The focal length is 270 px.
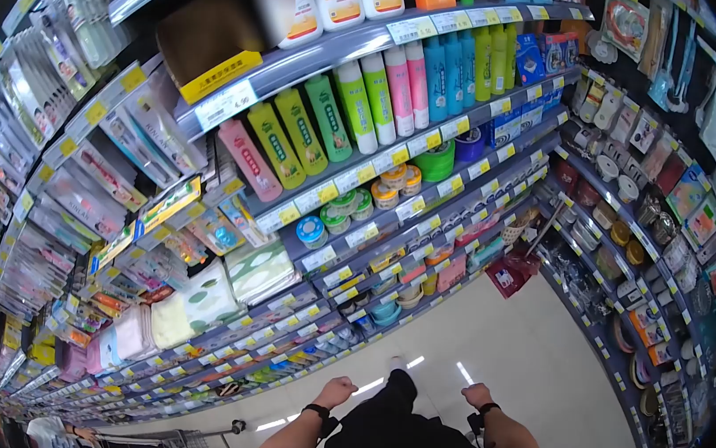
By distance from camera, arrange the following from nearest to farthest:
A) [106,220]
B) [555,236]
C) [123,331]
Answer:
[106,220], [123,331], [555,236]

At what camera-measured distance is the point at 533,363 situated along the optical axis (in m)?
1.51

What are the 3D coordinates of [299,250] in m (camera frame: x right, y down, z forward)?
(-0.146, 0.068, 0.670)

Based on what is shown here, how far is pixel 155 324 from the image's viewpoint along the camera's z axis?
2.277 feet

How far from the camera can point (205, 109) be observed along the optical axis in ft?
0.96

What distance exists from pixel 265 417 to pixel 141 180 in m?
1.71

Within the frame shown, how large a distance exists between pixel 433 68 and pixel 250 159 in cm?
37.7

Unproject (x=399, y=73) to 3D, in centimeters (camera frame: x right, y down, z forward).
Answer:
(7.4, -26.3, 42.0)

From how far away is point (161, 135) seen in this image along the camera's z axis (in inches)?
14.44

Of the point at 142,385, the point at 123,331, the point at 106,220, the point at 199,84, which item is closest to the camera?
the point at 199,84

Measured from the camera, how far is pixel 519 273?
5.158ft

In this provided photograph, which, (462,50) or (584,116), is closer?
(462,50)

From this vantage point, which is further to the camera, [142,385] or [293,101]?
[142,385]

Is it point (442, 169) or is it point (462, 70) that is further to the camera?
point (442, 169)

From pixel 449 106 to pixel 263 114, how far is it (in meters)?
0.39

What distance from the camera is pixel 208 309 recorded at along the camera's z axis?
0.68 meters

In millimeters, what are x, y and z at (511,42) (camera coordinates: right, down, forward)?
(373, -430, 465)

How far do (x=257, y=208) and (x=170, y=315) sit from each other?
22.43 inches

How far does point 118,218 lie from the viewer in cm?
42.1

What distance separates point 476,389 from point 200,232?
0.85 m

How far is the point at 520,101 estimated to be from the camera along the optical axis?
24.76 inches

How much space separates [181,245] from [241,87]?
45.0 cm

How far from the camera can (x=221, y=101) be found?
11.70 inches
